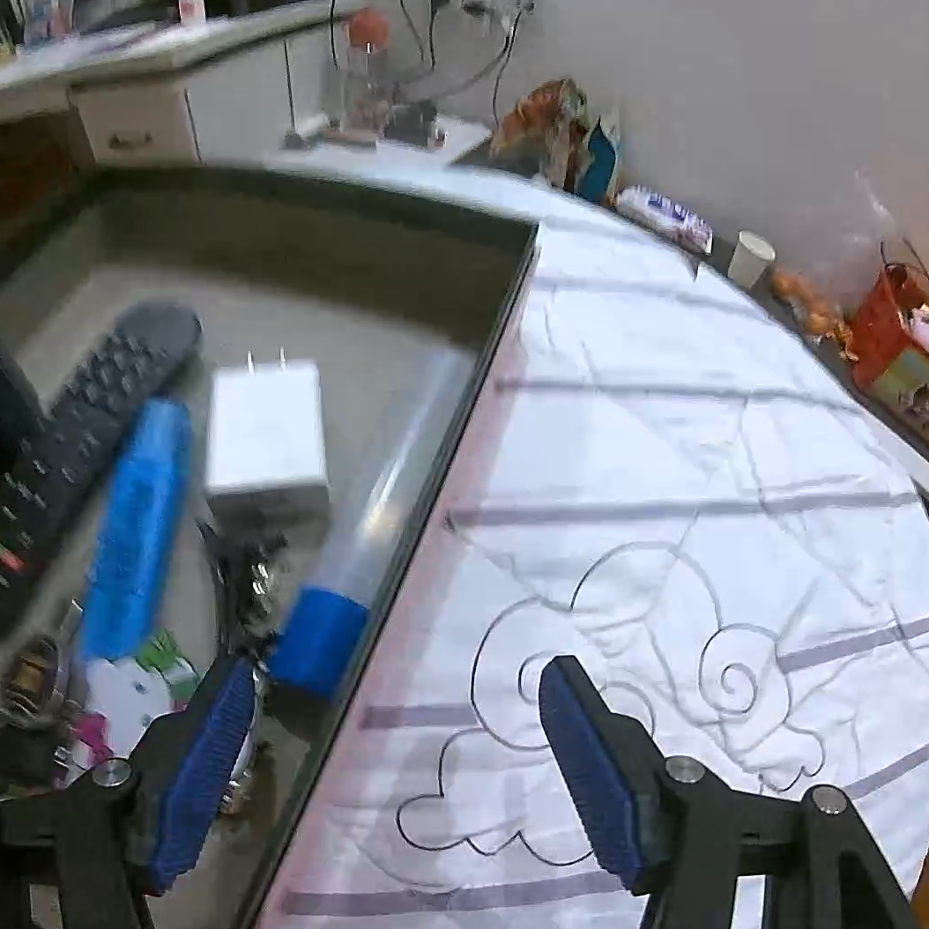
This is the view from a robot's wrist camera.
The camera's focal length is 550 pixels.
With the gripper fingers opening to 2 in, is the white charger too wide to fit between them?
Nope
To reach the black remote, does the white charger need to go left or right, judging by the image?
Left
